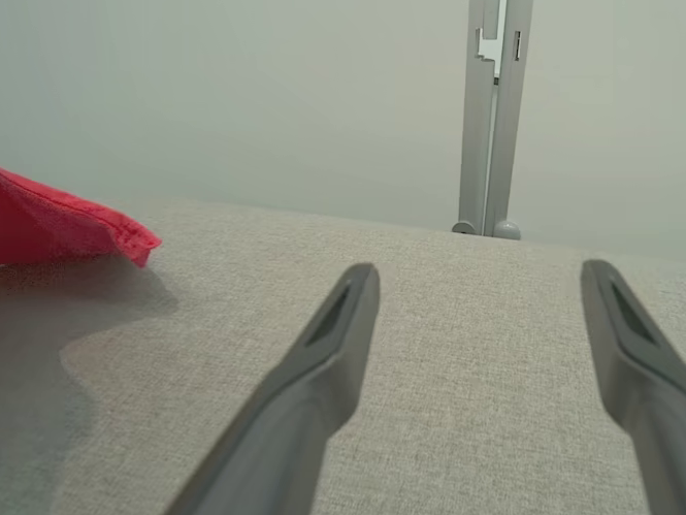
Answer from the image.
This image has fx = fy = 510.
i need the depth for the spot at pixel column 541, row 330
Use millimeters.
It's roughly 287 millimeters from the lens.
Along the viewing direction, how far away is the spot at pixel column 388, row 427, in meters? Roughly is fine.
0.24 meters, roughly.
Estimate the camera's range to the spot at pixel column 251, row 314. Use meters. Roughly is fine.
I'd say 0.32 meters.
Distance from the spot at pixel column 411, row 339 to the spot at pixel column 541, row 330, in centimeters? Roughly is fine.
I get 8 centimeters.
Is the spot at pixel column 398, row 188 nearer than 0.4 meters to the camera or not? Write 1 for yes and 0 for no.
0
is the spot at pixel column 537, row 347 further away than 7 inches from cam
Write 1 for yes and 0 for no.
1
